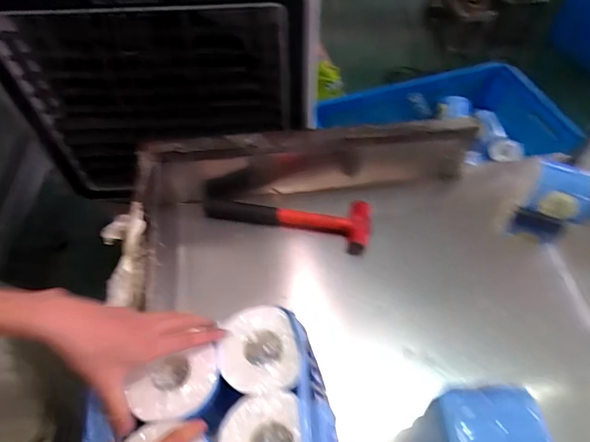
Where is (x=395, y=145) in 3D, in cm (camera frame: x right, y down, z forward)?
(18.8, -14.2, 77.5)

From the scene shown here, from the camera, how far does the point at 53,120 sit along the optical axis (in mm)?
895

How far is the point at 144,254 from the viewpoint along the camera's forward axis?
0.595 meters

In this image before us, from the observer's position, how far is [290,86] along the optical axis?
34.24 inches

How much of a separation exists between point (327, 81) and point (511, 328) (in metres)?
1.381

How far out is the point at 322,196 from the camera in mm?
872

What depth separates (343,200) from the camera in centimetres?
88.6

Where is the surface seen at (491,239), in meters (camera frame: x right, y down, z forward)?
(0.428, 0.039, 0.900)

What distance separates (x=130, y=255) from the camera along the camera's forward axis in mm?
594

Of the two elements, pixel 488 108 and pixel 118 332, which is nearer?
pixel 118 332

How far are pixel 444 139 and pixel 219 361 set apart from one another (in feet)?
1.902

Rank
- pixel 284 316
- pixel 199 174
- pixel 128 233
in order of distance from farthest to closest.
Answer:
pixel 199 174, pixel 128 233, pixel 284 316

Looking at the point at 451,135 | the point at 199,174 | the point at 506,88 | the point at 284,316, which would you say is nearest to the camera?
the point at 284,316

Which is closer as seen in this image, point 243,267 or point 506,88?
point 243,267

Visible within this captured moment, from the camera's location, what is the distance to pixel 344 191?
872 millimetres

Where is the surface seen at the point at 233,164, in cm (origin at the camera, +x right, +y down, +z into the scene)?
(-12.6, -11.5, 84.7)

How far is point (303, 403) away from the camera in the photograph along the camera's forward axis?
43.5cm

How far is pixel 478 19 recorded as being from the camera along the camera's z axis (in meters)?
2.436

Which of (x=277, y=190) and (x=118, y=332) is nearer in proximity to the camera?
(x=118, y=332)

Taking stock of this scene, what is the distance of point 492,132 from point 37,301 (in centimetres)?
156.8

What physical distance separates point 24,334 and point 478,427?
456mm

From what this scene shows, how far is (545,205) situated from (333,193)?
0.401m
